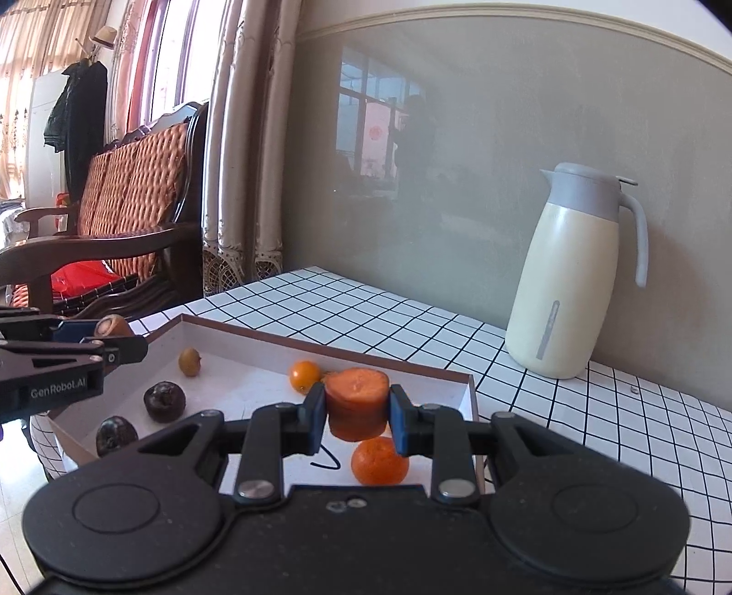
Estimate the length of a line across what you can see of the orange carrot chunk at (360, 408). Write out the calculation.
Physical size ≈ 3.1 cm
Edges: (354, 367), (365, 441)
Apparent size = √((365 - 354)² + (441 - 367)²) = 75 px
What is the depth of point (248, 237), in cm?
72.8
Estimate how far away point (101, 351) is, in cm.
15.2
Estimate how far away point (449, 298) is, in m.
0.60
